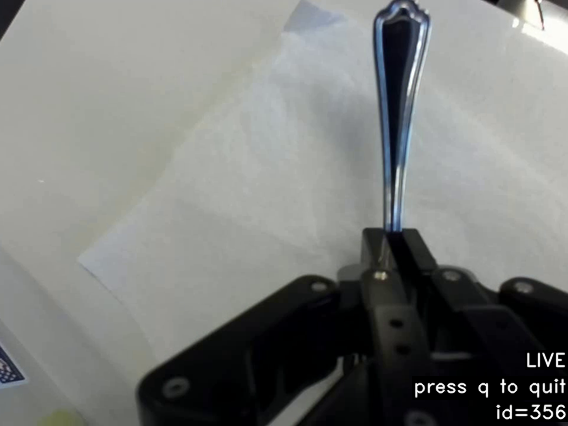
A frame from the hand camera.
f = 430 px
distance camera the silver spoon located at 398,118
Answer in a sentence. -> The camera depth at the silver spoon located at 398,118 is 0.150 metres.
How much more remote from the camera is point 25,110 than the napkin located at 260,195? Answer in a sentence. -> The extra depth of point 25,110 over the napkin located at 260,195 is 0.054 metres.
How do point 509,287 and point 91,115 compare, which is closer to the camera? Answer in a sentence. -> Of point 509,287 and point 91,115, nearest the camera position is point 509,287.
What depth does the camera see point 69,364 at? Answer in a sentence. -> Point 69,364 lies at roughly 0.236 metres from the camera.
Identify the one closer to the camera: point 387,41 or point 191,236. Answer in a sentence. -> The nearer to the camera, of point 387,41 and point 191,236, is point 387,41.
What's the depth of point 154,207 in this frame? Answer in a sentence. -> From where the picture was taken, point 154,207 is about 0.229 metres away.
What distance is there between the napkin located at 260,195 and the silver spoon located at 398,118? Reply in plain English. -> Straight-line distance, the napkin located at 260,195 to the silver spoon located at 398,118: 0.083 metres.
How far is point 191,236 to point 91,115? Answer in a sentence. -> A straight line from point 191,236 to point 91,115 would be 0.093 metres long.
